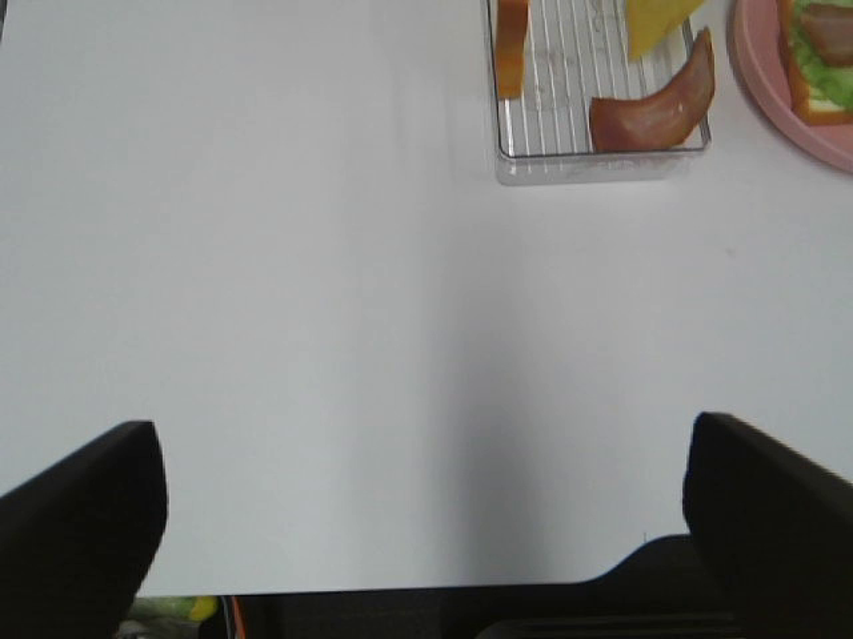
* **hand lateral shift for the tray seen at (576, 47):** 116 millimetres to the right
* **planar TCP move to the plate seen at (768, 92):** 237 millimetres to the right, 38 millimetres up
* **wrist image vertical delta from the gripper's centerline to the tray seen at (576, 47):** 67 millimetres up
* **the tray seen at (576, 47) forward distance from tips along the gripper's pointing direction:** 407 millimetres
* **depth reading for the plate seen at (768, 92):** 448 millimetres
